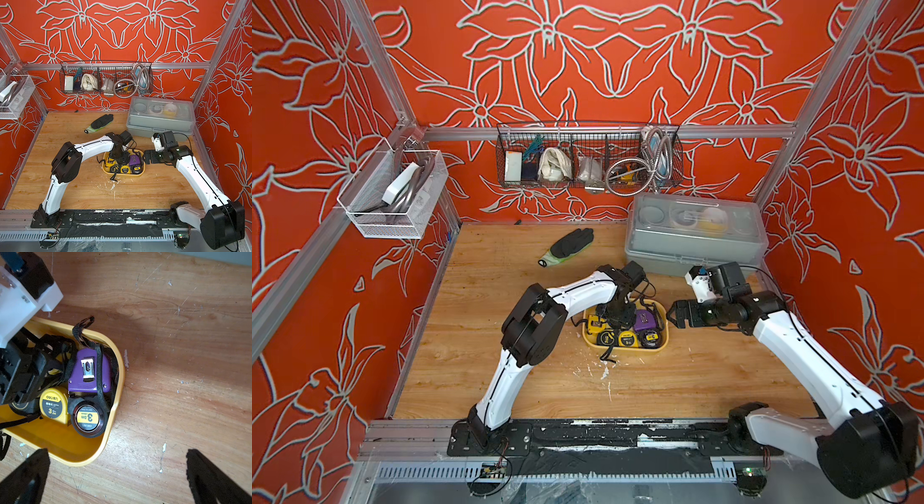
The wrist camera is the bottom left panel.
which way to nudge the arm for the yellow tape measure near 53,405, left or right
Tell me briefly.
Left.
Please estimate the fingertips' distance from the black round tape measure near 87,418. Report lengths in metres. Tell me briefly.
Estimated at 0.110m.
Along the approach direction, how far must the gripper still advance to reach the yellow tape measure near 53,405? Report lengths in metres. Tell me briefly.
0.120m ahead.
